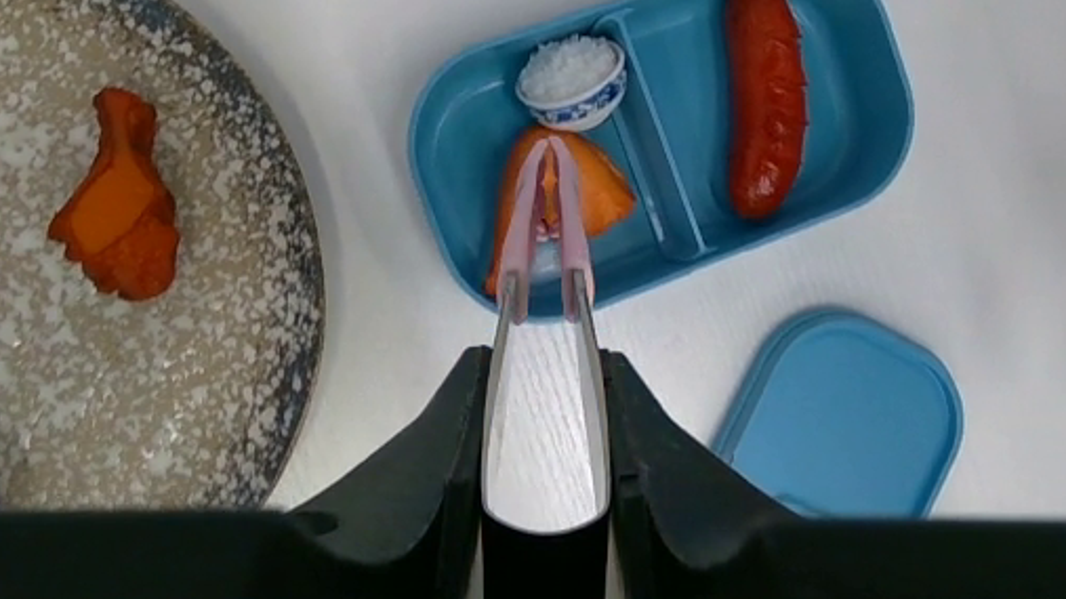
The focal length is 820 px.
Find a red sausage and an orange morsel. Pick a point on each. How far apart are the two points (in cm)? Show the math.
Red sausage: pixel (760, 24), depth ≈ 31.6 cm
Orange morsel: pixel (114, 228), depth ≈ 27.2 cm
Gap in the image plane ≈ 24.0 cm
Depth gap = 31.6 - 27.2 = 4.4 cm
Straight-line distance = sqrt(gap in the image plane^2 + depth gap^2) = sqrt(24.0^2 + 4.4^2) = 24.4 cm
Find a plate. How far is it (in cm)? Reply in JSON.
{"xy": [78, 396], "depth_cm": 29.6}
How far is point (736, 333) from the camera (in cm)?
34.7
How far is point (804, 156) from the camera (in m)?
0.341
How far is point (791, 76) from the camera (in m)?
0.318
